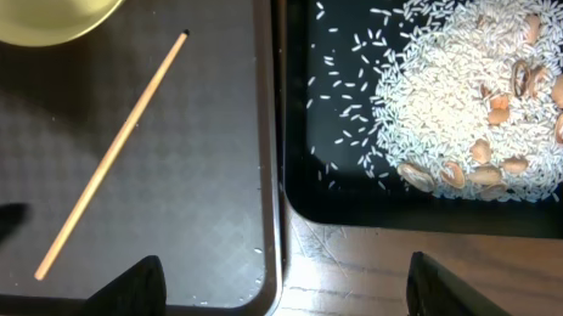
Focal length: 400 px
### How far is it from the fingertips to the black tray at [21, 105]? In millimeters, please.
298

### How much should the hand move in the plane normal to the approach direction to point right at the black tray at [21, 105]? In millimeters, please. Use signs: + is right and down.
-202, 28

